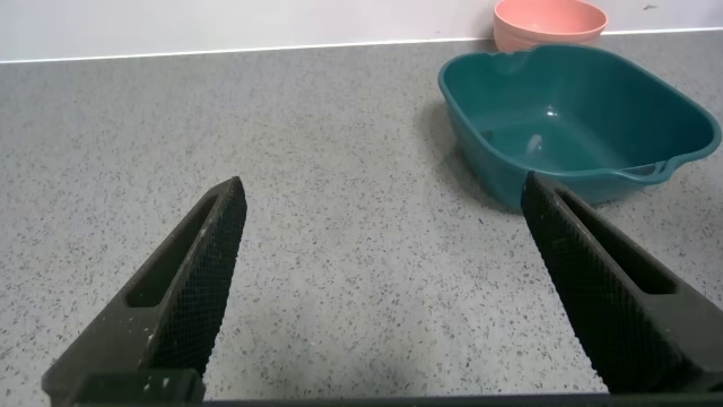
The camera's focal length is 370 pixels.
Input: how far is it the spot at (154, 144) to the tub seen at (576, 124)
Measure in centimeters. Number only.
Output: 49.3
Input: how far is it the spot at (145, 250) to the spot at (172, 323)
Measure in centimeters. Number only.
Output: 29.0
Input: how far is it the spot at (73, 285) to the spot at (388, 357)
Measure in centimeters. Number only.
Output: 25.9
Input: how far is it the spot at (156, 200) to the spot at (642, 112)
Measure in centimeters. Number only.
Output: 49.3
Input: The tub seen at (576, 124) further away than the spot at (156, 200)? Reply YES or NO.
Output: YES
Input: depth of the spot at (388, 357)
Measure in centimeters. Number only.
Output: 25.3
